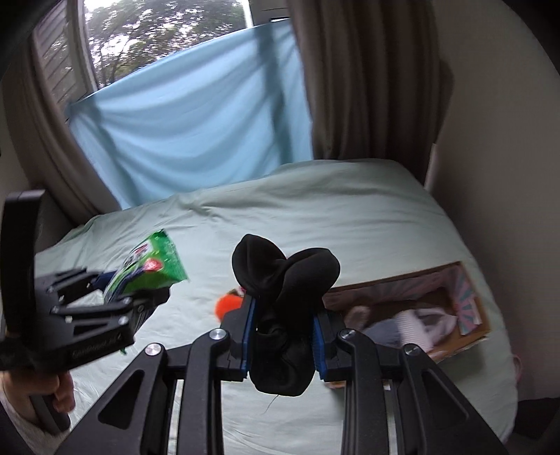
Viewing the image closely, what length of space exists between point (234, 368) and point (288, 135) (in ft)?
3.344

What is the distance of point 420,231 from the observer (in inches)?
20.24

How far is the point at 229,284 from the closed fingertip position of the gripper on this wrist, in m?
0.420

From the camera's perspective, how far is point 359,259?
1.645ft

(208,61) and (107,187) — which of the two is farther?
(107,187)

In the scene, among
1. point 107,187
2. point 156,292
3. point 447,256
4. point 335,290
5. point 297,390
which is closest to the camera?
point 297,390

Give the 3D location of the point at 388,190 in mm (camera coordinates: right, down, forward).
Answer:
(356, -160, 633)

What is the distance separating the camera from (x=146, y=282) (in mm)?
142

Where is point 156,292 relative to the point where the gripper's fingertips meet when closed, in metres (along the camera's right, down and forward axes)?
(-0.103, 0.007, 0.022)

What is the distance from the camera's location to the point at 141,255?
15.4cm

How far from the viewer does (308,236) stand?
1.902 ft

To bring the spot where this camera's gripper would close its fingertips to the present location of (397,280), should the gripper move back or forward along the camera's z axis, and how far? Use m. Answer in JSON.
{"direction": "forward", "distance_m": 0.218}

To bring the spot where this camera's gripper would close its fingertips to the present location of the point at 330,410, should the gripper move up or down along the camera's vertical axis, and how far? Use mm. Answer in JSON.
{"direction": "down", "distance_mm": 277}

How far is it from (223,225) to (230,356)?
626 mm

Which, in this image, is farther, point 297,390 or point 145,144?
point 145,144

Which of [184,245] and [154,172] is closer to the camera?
[184,245]

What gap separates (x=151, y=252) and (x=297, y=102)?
0.916 m

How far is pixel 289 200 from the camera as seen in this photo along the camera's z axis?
2.227 ft

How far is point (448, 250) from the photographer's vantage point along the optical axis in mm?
452

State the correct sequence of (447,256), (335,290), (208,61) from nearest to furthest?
1. (335,290)
2. (447,256)
3. (208,61)

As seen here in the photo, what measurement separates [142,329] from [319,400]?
47.1 cm

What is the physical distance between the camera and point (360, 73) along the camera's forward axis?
0.550 meters

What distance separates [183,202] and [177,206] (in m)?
0.037

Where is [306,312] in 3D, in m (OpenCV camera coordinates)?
(0.013, 0.037, 0.102)

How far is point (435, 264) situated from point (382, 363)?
0.517 metres

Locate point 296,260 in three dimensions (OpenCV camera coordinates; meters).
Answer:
(0.008, 0.011, 0.112)

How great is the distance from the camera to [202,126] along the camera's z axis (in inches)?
33.48
